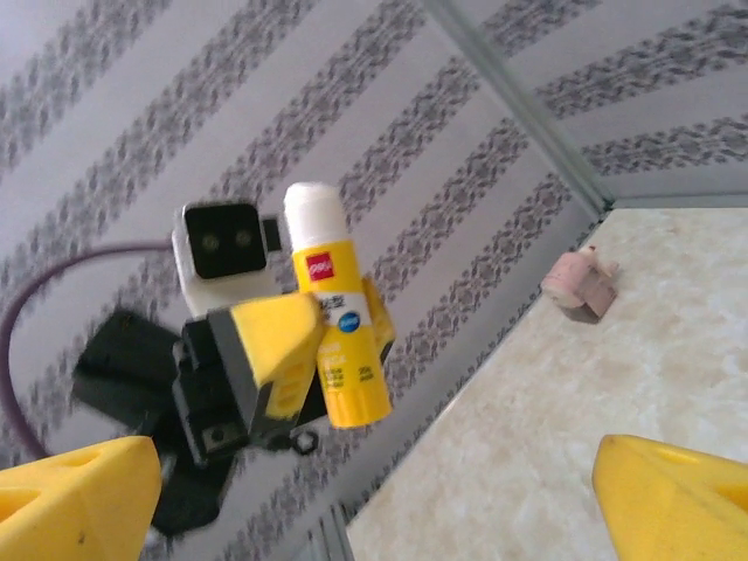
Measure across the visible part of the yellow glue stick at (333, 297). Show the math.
Real span ≈ 9.6 cm
Edges: (307, 183), (363, 425)
Span in the image = √((363 - 307)² + (425 - 183)²) = 248 px
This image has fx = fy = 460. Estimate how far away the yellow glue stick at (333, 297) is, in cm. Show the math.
Depth = focal length · real span / span in the image = 460 · 9.6 / 248 = 17.8 cm
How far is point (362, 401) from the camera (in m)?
0.176
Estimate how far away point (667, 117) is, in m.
0.614
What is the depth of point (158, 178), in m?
0.666
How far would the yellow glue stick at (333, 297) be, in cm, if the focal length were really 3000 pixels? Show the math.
Depth = focal length · real span / span in the image = 3000 · 9.6 / 248 = 116.1 cm
